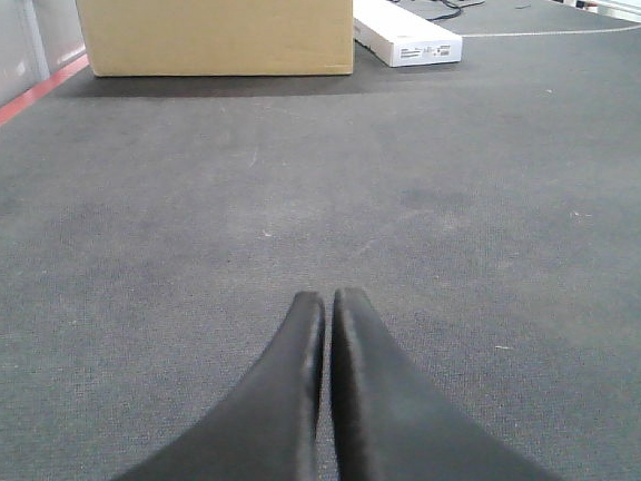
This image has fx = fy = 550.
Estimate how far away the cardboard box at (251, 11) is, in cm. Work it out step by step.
True span ~ 39.2 cm
Edges: (79, 11), (352, 11)
Apparent span = 352 - 79 = 273 px
Distance from the camera = focal length * true span / apparent span = 550 * 39.2 / 273 = 79.0 cm
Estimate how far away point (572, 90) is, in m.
0.862
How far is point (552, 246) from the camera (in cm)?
44.7
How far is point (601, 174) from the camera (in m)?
0.573
